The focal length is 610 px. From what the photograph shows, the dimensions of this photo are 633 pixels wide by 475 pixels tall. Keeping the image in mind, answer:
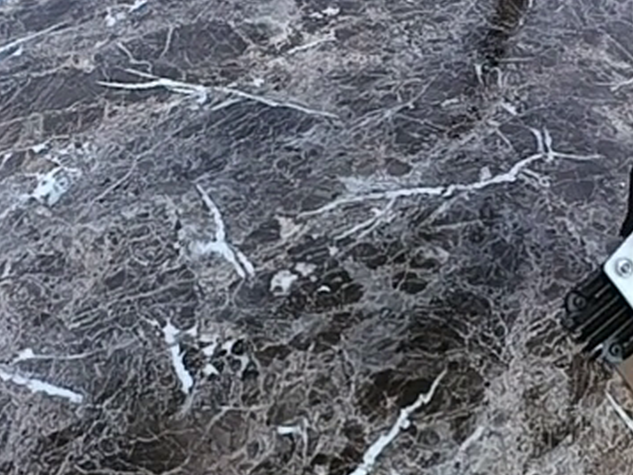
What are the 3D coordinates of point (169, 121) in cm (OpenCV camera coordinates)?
(-9.7, -7.7, 38.9)

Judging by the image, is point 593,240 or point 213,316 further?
point 593,240

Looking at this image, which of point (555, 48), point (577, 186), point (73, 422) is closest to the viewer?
point (73, 422)

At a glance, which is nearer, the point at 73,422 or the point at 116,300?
the point at 73,422

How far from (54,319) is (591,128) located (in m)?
0.39

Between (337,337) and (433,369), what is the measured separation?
53mm

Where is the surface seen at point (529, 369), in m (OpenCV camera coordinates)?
(0.116, 0.071, 0.311)

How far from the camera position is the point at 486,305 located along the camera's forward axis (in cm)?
33.2

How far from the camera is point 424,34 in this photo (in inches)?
18.48

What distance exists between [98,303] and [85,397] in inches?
2.09

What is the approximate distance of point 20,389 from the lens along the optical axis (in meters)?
0.28

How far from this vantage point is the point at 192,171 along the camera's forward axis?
1.205 ft

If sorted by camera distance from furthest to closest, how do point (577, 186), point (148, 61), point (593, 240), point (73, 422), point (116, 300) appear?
1. point (148, 61)
2. point (577, 186)
3. point (593, 240)
4. point (116, 300)
5. point (73, 422)

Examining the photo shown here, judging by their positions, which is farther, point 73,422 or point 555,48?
point 555,48

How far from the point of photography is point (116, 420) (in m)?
0.28

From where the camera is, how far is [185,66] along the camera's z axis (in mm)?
421

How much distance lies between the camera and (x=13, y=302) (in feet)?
1.00

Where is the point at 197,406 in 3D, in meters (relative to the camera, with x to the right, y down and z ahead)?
(-0.058, 0.082, 0.285)

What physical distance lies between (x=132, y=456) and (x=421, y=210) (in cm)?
21.7

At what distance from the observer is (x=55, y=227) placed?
33.6 centimetres

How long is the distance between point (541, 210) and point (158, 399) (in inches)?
10.25

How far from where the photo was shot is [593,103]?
44.7 centimetres
